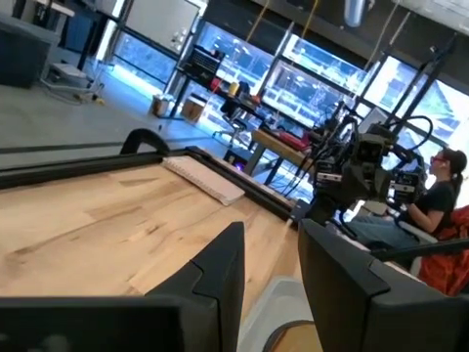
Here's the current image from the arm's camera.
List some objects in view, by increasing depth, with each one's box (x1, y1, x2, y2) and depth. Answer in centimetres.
- black office chair: [120, 128, 170, 154], 71.0 cm
- spiral notebook: [162, 156, 244, 206], 71.1 cm
- wooden workbench: [244, 129, 312, 185], 215.9 cm
- black computer tower: [224, 148, 252, 171], 302.2 cm
- black office chair: [212, 82, 250, 148], 477.7 cm
- cardboard box: [149, 95, 169, 116], 503.5 cm
- cardboard box: [181, 95, 206, 122], 516.6 cm

